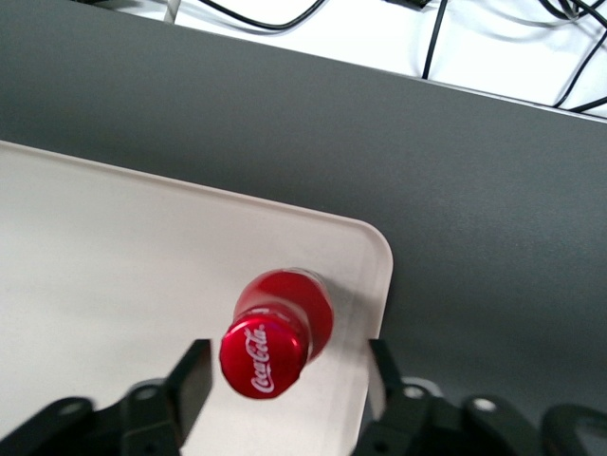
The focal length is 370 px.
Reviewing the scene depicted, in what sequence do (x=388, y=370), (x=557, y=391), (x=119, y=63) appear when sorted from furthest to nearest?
(x=119, y=63) → (x=557, y=391) → (x=388, y=370)

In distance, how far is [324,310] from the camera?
0.601ft

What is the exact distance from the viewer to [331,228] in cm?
30.2

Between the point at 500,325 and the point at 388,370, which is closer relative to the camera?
the point at 388,370

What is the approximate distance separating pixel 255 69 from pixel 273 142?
0.068 meters

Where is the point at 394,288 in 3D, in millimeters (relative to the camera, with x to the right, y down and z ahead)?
(70, 49, 298)

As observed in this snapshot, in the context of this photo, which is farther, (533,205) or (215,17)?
(215,17)

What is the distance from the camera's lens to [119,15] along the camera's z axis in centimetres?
32.4

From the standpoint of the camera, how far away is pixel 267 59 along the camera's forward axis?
0.320 metres

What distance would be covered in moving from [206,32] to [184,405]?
31.4 cm

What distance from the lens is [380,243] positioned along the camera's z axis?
299 millimetres

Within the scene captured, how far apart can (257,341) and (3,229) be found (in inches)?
11.84

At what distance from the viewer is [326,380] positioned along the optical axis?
288 mm

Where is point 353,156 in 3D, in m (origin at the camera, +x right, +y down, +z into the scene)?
(0.038, -0.061, 0.310)

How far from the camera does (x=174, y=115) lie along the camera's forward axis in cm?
31.4

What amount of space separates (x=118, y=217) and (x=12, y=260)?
93mm

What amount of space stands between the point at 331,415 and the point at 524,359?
0.527 ft

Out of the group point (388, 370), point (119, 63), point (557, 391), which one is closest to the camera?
point (388, 370)

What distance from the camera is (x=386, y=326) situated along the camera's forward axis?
0.294 meters

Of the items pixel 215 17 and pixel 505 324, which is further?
pixel 215 17

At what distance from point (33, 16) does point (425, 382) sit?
45.9 centimetres

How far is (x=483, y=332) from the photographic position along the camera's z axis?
0.293m

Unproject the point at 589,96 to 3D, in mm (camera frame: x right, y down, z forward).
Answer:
(249, -117, 321)
